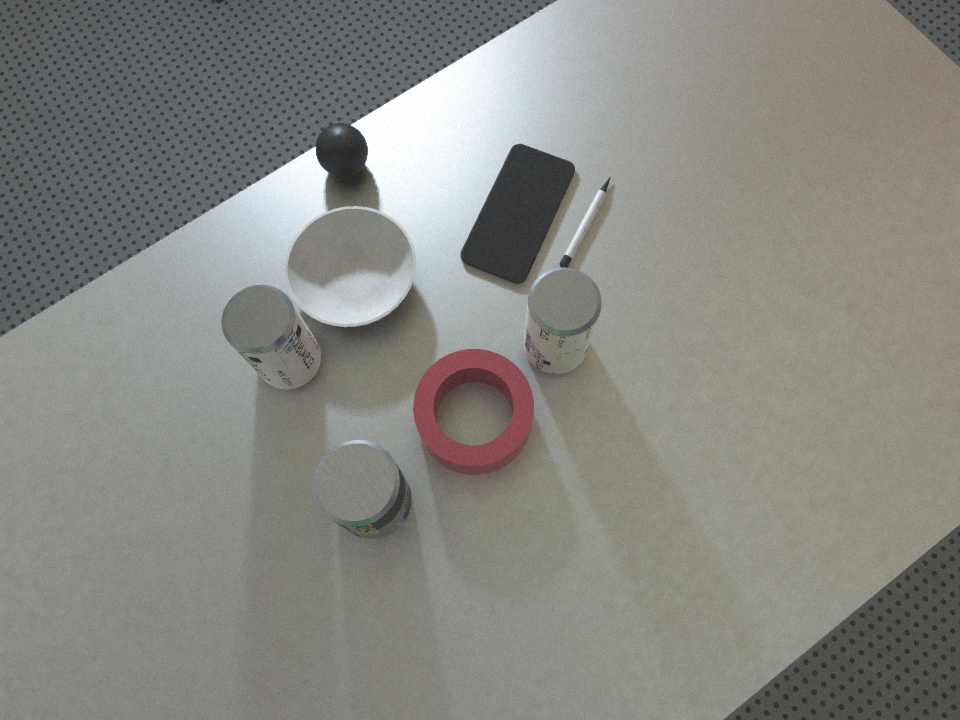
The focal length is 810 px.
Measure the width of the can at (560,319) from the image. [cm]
About 6.1 cm, judging by the image.

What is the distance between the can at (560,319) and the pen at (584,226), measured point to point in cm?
About 19.1 cm, straight-line.

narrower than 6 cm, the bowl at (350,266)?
no

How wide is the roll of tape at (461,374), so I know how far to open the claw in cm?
That'd be about 11.3 cm.

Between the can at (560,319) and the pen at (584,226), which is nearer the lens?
The can is nearer the lens.

